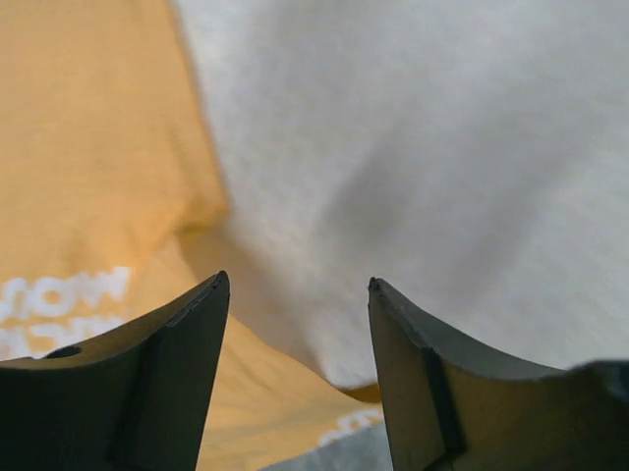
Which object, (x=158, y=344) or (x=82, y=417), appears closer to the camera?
(x=82, y=417)

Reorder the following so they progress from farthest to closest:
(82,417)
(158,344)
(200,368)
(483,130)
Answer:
(483,130), (200,368), (158,344), (82,417)

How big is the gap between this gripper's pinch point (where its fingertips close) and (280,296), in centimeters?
9.9

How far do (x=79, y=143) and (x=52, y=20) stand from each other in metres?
0.066

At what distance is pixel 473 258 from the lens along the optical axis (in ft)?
0.718

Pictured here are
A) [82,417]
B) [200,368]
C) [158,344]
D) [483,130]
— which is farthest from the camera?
[483,130]

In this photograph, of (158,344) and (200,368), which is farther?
(200,368)

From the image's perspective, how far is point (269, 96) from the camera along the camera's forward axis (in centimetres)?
22.1

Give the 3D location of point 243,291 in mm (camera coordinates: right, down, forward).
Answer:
(-44, 34, 245)

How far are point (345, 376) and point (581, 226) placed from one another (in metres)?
0.162

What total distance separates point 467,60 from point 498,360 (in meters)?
0.192

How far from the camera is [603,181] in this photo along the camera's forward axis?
0.203 metres

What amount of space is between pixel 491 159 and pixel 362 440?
0.243m

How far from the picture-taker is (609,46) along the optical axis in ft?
0.650

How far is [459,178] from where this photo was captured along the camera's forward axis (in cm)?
21.6

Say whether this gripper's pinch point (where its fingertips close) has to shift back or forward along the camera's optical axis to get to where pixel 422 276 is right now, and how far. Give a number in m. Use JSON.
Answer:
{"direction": "forward", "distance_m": 0.074}

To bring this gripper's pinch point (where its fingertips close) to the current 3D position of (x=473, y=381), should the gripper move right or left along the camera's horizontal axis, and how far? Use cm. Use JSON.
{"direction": "right", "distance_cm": 2.8}

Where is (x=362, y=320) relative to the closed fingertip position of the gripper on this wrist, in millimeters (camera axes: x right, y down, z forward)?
(36, 33, 89)

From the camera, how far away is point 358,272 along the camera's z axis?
0.757 ft

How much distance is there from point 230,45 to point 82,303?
18.8 centimetres

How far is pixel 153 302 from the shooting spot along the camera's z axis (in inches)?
9.62

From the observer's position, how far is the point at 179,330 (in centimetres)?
9.7

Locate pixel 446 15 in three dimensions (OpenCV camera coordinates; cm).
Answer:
(7.4, -12.3, 21.0)

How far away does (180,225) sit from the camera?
0.240 metres

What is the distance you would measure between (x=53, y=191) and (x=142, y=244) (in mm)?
61

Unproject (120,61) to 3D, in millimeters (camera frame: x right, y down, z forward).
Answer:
(-110, -101, 217)

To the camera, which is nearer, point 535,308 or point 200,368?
point 200,368
